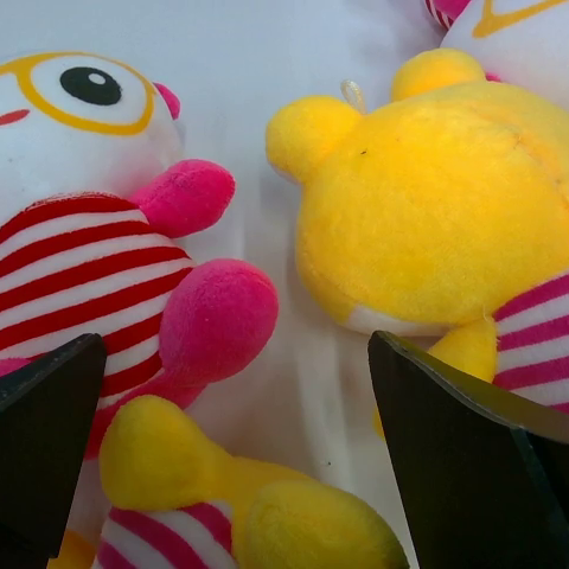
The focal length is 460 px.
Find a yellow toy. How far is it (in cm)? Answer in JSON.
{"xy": [453, 212], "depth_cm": 14.2}
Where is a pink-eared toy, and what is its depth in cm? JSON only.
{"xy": [50, 192], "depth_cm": 16.6}
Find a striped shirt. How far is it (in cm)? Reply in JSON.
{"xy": [78, 266], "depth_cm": 15.8}
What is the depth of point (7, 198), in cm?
16.5
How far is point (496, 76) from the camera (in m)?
0.20
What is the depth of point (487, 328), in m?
0.14
